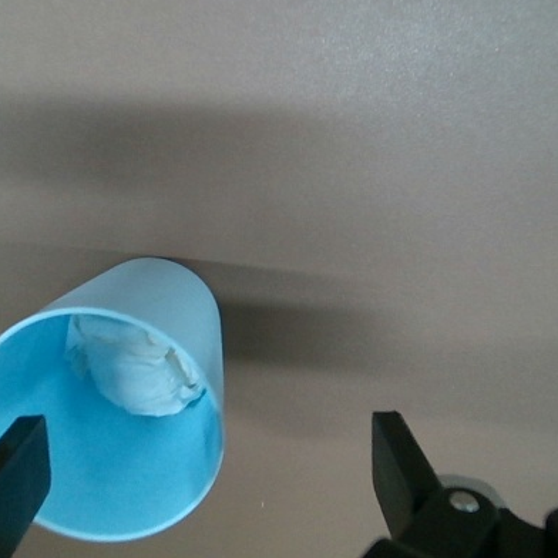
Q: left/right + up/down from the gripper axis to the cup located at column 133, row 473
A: 1.1 in to the left, 1.2 in down
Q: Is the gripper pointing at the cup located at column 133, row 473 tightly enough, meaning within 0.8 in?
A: No
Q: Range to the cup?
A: 7.4 in
